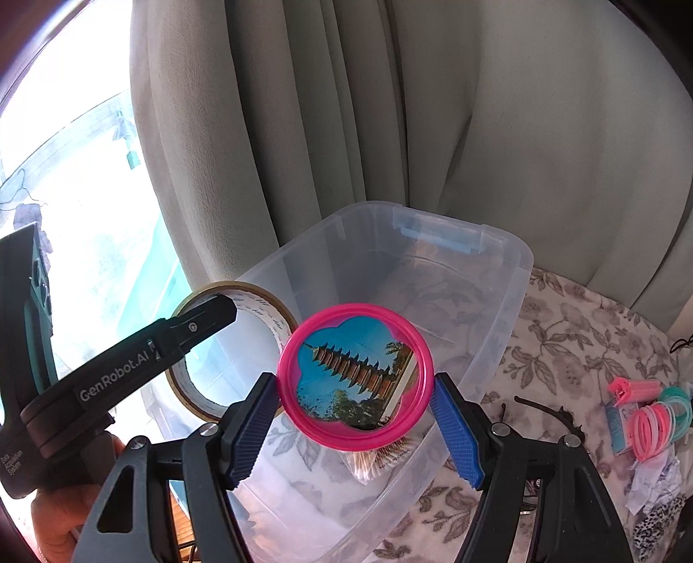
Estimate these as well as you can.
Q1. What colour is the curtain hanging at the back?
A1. The curtain is grey.

Q2. In this image, which is closer: the point at <366, 344> or the point at <309, 124>? Tell me briefly.
A2. The closer one is the point at <366, 344>.

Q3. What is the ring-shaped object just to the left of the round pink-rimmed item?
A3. It is a roll of tape.

Q4. how much further is the floral cloth at <563, 346> than the spot at <550, 411> from the cam
Roughly is fine. Tell me briefly.
A4. Around 56 mm deeper.

Q5. Straight-line distance, the round pink-rimmed case at <355, 376> to the spot at <550, 411>? Roughly is fine. Tell me briefly.
A5. ~269 mm

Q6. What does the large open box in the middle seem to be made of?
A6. Translucent plastic

